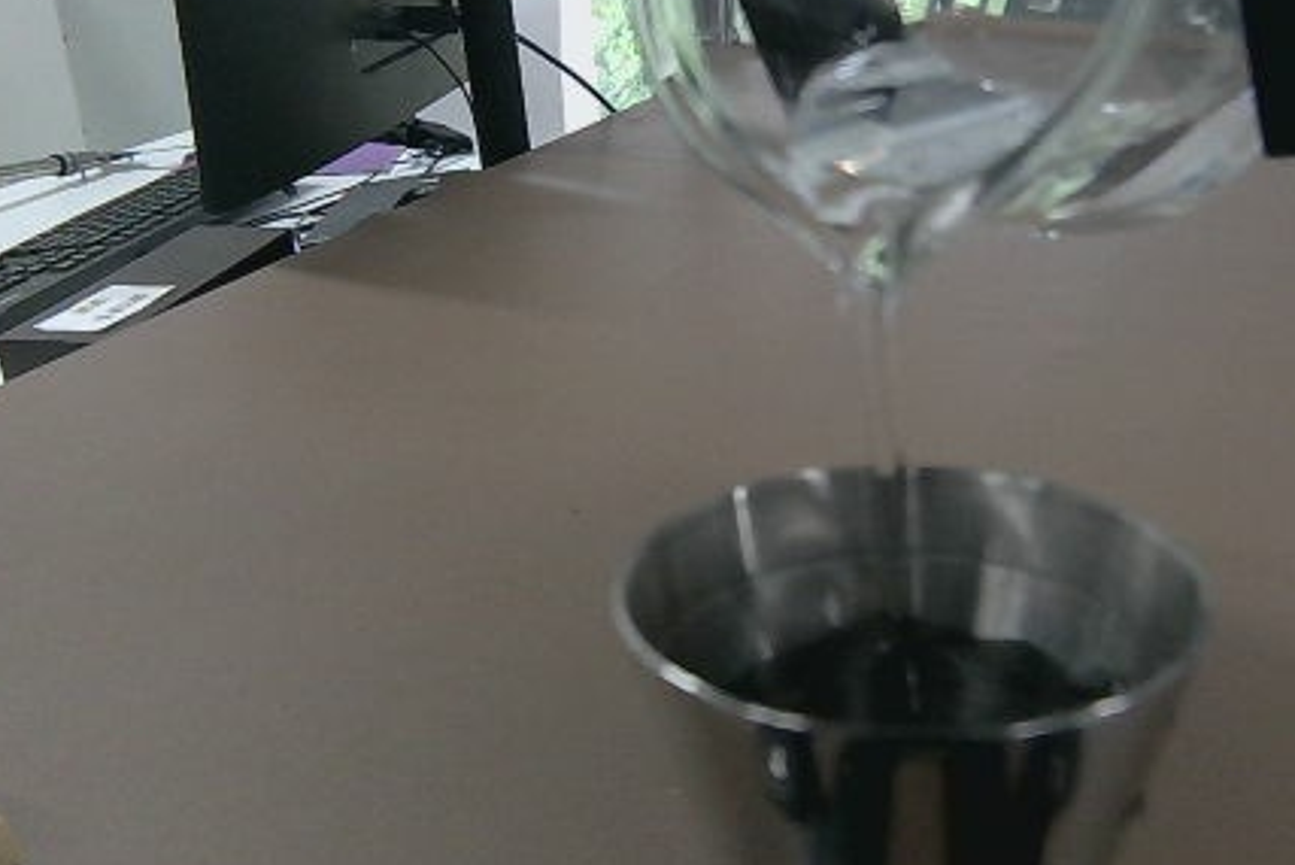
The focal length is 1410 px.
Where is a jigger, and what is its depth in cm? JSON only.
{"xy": [923, 663], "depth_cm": 11.4}
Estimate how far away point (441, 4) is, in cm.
116.8
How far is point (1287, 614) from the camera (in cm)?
48.1
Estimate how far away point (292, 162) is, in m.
0.944
